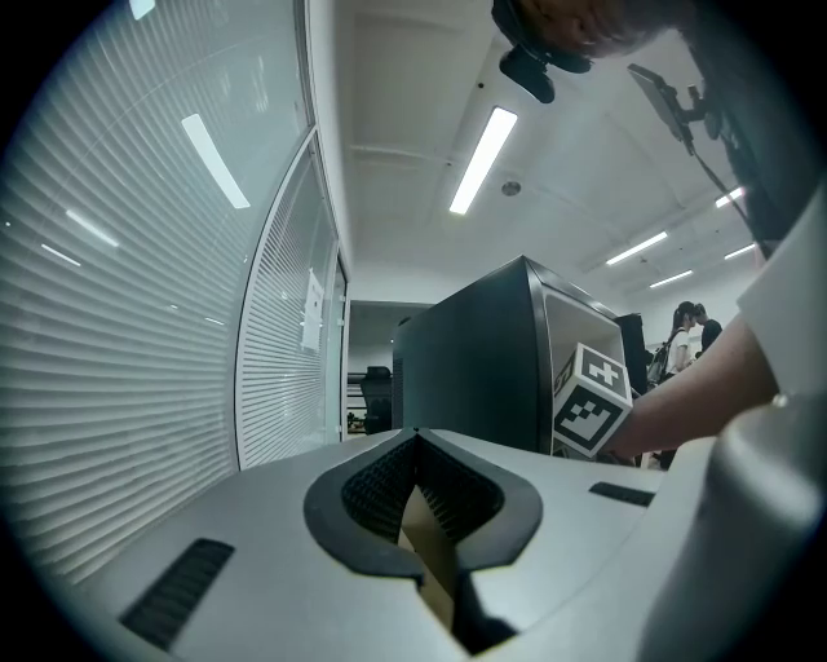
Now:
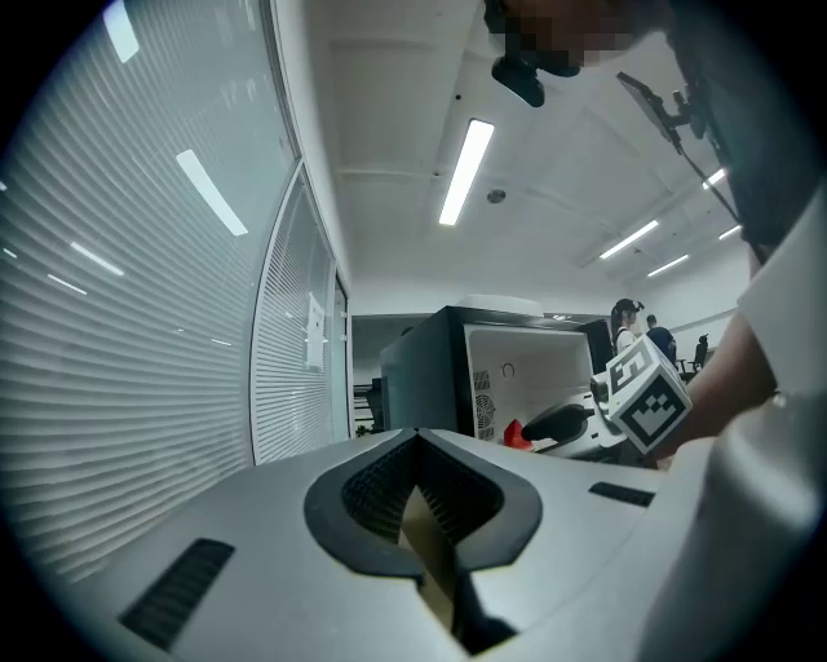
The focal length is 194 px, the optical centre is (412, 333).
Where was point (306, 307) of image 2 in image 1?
[305, 286]
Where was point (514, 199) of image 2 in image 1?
[528, 194]
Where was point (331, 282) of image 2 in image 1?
[332, 262]
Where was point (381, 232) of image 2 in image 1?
[388, 216]
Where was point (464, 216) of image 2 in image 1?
[476, 206]
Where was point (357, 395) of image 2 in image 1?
[350, 382]
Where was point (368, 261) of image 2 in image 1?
[372, 246]
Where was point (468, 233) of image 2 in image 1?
[478, 224]
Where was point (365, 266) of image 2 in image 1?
[368, 250]
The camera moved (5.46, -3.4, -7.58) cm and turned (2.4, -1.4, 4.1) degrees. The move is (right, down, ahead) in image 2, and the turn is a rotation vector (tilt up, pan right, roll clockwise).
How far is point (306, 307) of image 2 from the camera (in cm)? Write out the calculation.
In image 1: (305, 286)
Lens distortion: too large to triangulate
Depth ≈ 115.2 cm
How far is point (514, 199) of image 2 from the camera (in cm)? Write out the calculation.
In image 1: (528, 194)
Lens distortion: too large to triangulate
Depth ≈ 224.0 cm
